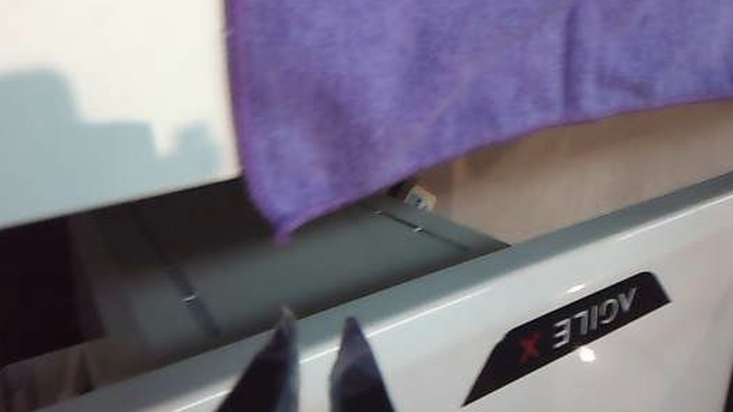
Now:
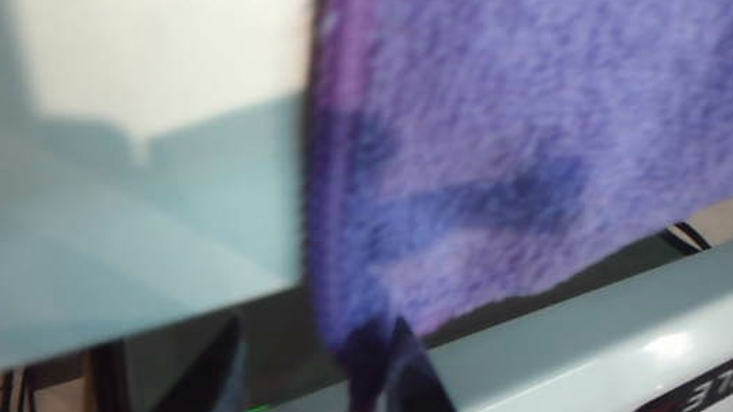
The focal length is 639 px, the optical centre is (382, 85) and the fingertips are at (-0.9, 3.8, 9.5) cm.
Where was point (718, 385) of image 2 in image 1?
[578, 325]
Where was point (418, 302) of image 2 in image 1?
[307, 195]
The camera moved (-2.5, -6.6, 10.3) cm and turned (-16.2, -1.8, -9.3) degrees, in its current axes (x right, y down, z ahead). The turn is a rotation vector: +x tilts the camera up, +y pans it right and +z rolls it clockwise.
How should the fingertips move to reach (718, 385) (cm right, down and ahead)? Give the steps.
In image 1: (578, 325)
Lens distortion: small
With the camera's turn undone = (578, 325) rotated by (16.2, 1.8, 9.3) degrees = (561, 164)
Disparity in y = 164 − 385 = -221 px
Pixels from centre = 164 − 85 = 79 px
Depth = (focal length × move down − pixels from centre × move ahead) ÷ disparity = (639 × (-6.6) − 79 × 10.3) ÷ (-221) = (-4217.4 − 813.7) ÷ (-221) = -5031.1 ÷ (-221) = 22.8 cm
Right of the camera = (x − centre x) × depth ÷ focal length = (718 − 382) × 22.8 ÷ 639 = 12.0 cm
Down from the camera = (y − centre y) × depth ÷ focal length = (385 − 85) × 22.8 ÷ 639 = 10.7 cm
Offset = (right, down, depth) − fingertips = (12.0, 10.7, 22.8) − (-0.9, 3.8, 9.5) = (12.9, 6.9, 13.3) cm
Between the fingers? no
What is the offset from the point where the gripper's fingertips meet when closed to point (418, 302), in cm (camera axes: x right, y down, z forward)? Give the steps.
In image 1: (307, 195)
Lens distortion: small
With the camera's turn undone = (307, 195) rotated by (16.2, 1.8, 9.3) degrees = (326, 2)
Disparity in y = 2 − 302 = -300 px
Pixels from centre = 2 − 85 = -83 px
Depth = (focal length × move down − pixels from centre × move ahead) ÷ disparity = (639 × (-6.6) − (-83) × 10.3) ÷ (-300) = (-4217.4 − (-854.9)) ÷ (-300) = -3362.5 ÷ (-300) = 11.2 cm
Right of the camera = (x − centre x) × depth ÷ focal length = (418 − 382) × 11.2 ÷ 639 = 0.6 cm
Down from the camera = (y − centre y) × depth ÷ focal length = (302 − 85) × 11.2 ÷ 639 = 3.8 cm
Offset = (right, down, depth) − fingertips = (0.6, 3.8, 11.2) − (-0.9, 3.8, 9.5) = (1.5, 0.0, 1.7) cm
Between the fingers? no
